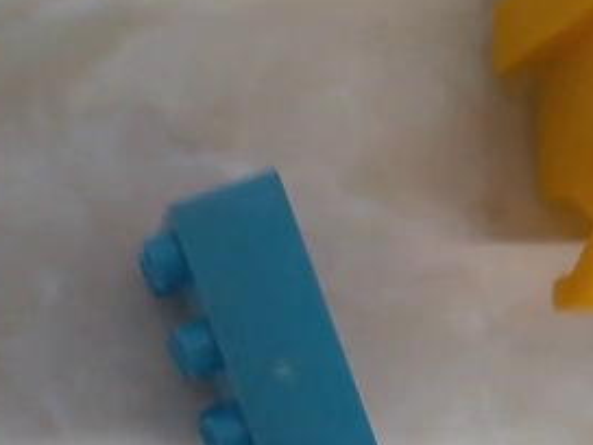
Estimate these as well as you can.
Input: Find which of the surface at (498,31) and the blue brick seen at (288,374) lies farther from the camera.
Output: surface at (498,31)
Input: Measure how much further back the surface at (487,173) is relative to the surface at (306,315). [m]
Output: 0.05
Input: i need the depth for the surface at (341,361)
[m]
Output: 0.14
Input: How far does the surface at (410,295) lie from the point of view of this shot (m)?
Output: 0.18
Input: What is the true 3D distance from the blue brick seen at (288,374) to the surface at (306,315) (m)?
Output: 0.01
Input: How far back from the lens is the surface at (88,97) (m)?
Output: 0.17
